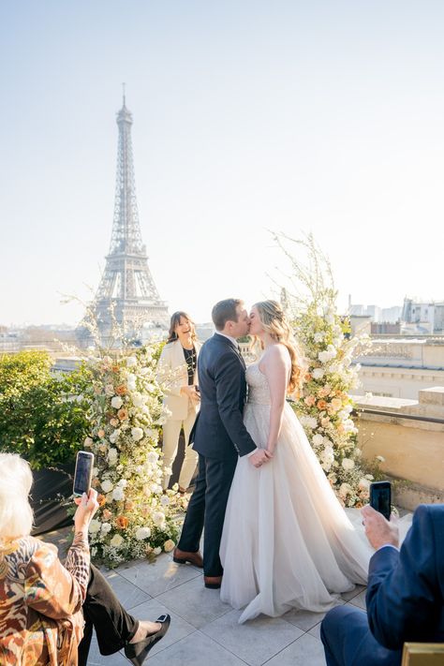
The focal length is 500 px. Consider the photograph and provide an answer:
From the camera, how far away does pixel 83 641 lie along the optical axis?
2.56 metres

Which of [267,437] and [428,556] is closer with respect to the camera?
[428,556]

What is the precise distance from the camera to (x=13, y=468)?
1.99m

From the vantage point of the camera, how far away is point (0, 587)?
1820mm

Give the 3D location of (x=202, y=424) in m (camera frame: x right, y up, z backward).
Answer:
(-0.15, -0.71, -3.86)

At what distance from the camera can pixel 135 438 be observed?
4.35m

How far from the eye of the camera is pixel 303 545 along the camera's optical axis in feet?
11.2

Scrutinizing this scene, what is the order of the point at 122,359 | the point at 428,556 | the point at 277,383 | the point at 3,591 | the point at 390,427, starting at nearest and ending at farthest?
the point at 428,556 → the point at 3,591 → the point at 277,383 → the point at 122,359 → the point at 390,427

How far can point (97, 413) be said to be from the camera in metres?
4.46

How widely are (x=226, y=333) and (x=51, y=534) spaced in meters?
2.79

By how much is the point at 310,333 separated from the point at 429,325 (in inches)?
2041

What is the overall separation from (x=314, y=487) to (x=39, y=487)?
2590 millimetres

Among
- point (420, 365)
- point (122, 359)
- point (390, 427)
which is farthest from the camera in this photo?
point (420, 365)

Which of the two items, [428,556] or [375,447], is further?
[375,447]

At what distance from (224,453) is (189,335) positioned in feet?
6.95

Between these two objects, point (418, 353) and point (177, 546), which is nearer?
point (177, 546)

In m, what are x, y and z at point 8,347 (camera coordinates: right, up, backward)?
(-12.55, -0.88, -29.19)

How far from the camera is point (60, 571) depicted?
196 cm

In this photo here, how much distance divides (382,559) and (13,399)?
3.93 meters

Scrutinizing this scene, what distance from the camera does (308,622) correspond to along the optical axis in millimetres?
3242

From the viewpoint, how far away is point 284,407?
12.0 feet

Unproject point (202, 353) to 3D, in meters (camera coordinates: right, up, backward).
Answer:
(-0.15, -0.16, -3.83)

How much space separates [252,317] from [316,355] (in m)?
1.56
